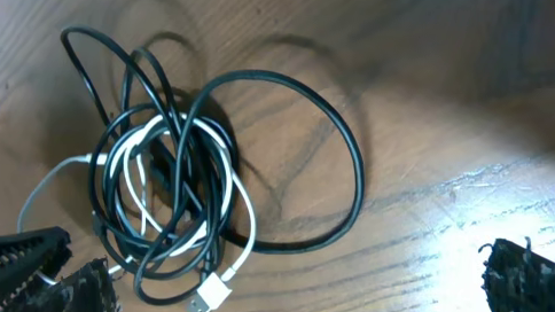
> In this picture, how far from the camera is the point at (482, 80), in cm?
14.8 centimeters
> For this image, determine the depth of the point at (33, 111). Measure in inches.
15.0 inches
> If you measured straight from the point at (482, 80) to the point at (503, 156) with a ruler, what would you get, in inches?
1.3 inches
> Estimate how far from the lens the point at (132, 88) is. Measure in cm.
27.9 centimeters
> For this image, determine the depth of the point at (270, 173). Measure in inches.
8.6 inches
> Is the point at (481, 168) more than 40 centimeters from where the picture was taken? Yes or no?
no
